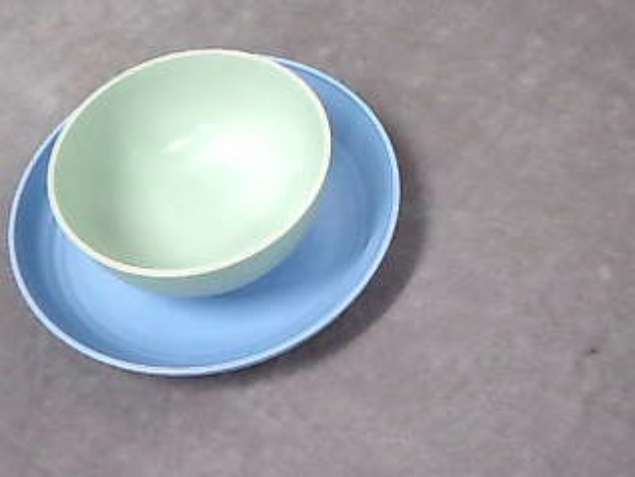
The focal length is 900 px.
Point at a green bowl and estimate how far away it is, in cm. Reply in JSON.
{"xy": [189, 171], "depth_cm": 47.4}
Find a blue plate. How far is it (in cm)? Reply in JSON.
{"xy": [139, 331], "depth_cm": 43.6}
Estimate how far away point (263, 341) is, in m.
0.422
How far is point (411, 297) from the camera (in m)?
0.431
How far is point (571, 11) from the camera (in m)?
0.507
